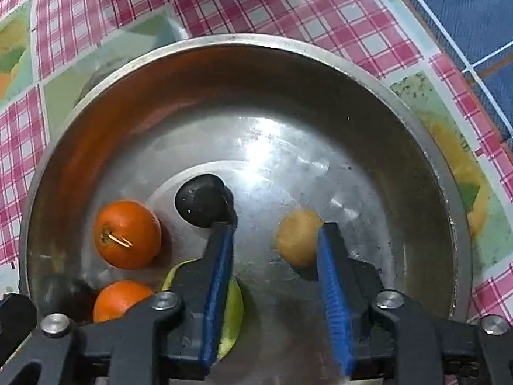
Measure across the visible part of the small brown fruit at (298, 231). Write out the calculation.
Actual span ~ 2.8 cm
Edge pixels: (291, 266), (304, 206)
Span in the image = sqrt((304 - 291)**2 + (266 - 206)**2) = 61 px
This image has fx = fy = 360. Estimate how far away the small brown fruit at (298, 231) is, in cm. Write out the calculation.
Depth = focal length * actual span / span in the image = 360 * 2.8 / 61 = 16.5 cm
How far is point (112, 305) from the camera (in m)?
0.147
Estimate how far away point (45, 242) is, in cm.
17.1
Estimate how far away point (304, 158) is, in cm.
18.3
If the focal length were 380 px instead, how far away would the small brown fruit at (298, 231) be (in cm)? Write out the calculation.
Depth = focal length * actual span / span in the image = 380 * 2.8 / 61 = 17.4 cm
